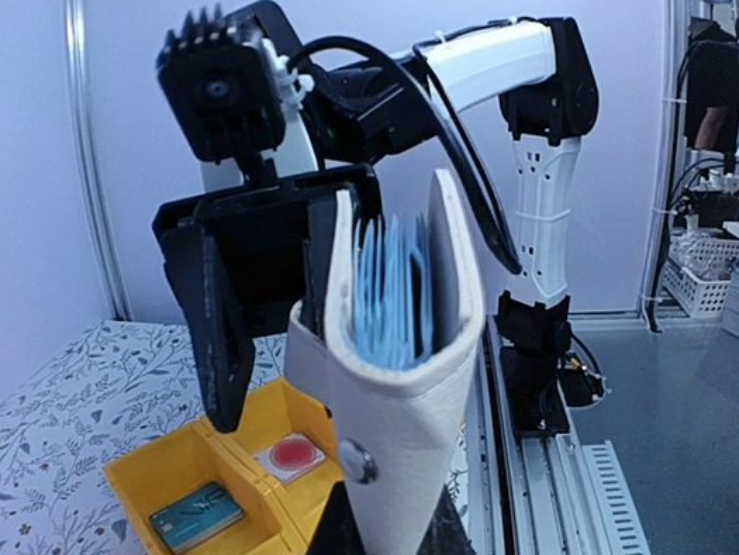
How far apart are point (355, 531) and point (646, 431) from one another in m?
0.566

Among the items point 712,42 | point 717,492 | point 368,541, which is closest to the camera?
point 368,541

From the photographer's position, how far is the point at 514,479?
472 mm

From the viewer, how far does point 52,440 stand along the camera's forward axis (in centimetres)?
53.6

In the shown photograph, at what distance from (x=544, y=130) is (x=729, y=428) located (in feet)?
1.475

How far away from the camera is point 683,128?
2.016 feet

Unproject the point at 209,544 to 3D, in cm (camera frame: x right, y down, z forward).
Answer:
(-15.9, 26.3, 40.6)

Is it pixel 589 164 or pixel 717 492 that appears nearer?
pixel 717 492

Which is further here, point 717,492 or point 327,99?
point 717,492

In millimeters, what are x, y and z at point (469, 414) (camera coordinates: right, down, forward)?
(125, 174, 581)

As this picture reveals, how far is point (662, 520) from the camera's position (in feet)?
1.245

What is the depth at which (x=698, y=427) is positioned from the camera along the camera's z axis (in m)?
0.491

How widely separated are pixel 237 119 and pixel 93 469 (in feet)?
1.746

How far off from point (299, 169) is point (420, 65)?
0.421ft

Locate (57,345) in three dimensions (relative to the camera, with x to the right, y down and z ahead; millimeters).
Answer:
(-568, 128, 743)

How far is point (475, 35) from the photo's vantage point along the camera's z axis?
348 mm

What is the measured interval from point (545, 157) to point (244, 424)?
0.435 metres

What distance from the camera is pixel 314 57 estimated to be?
688 mm

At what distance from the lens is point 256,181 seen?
21.3 cm

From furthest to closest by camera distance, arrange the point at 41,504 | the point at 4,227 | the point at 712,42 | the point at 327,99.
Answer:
the point at 4,227, the point at 712,42, the point at 41,504, the point at 327,99

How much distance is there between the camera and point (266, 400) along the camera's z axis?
0.531 m

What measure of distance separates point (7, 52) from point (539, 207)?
830 millimetres

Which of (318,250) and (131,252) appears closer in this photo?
(318,250)
